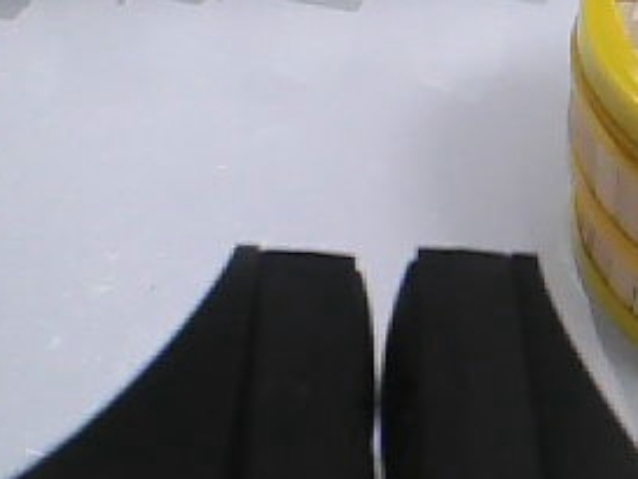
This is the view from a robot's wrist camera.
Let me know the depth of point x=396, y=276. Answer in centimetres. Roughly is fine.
I'd estimate 55 cm.
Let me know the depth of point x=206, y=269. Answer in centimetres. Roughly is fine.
I'd estimate 56 cm.
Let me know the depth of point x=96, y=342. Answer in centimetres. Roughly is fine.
I'd estimate 53 cm.
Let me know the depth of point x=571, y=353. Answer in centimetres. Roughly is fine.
I'd estimate 10 cm.
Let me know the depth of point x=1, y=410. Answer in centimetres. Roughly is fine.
I'd estimate 50 cm.
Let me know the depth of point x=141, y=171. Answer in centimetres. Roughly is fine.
I'd estimate 61 cm.
